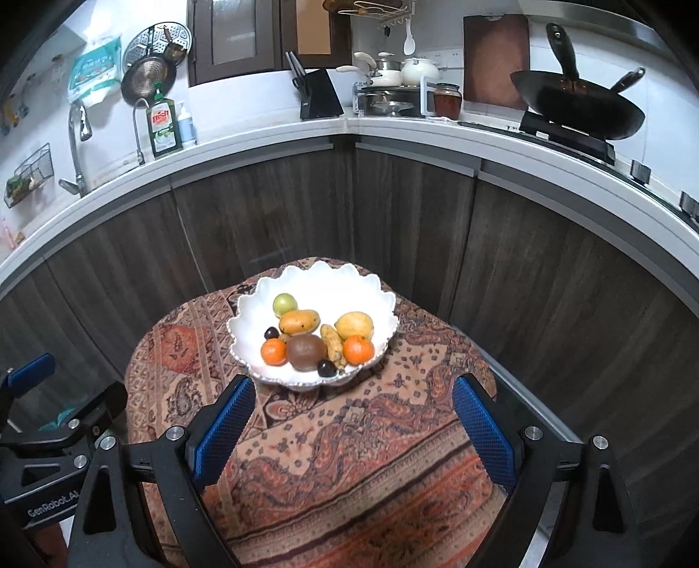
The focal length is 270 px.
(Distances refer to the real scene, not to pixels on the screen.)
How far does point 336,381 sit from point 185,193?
1.633 feet

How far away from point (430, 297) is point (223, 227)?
50.0cm

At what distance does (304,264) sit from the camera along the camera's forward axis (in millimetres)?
648

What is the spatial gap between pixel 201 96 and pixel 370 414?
3.818 ft

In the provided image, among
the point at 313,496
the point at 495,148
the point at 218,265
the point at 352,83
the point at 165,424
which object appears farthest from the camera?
the point at 352,83

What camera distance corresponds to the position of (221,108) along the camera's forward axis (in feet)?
2.49

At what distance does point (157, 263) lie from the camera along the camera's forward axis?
0.51 m

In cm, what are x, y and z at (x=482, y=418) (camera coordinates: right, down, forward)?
(4.5, 4.2, 8.1)

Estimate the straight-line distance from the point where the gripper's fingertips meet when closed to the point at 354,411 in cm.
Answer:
26.4

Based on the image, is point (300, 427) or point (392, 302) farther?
point (392, 302)

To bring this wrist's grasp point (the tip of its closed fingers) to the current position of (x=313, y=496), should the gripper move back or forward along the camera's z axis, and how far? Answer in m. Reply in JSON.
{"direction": "forward", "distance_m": 0.136}

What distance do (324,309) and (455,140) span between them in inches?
14.91

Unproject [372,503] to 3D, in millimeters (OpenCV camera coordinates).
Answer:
(23, 246, 258)

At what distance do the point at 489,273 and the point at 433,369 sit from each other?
0.605 feet

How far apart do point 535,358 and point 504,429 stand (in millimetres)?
402

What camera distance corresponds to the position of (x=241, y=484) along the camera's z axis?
270 millimetres

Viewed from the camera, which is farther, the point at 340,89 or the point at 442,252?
the point at 340,89

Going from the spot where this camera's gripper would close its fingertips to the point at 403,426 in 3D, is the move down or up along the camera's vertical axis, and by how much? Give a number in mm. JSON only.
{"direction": "down", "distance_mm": 138}

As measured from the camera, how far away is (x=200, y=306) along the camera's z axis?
54.8cm

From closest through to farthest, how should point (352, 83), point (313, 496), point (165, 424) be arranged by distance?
1. point (313, 496)
2. point (165, 424)
3. point (352, 83)

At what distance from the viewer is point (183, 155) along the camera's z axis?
0.41 meters

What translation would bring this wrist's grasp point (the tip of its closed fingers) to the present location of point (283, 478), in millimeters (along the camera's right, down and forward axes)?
(-91, 193, 154)

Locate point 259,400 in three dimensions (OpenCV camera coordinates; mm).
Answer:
(-145, 155, 378)

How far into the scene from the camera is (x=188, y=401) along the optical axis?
364 mm

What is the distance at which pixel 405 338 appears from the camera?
1.519 feet

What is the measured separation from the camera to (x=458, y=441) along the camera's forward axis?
0.31 metres

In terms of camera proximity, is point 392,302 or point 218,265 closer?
point 392,302
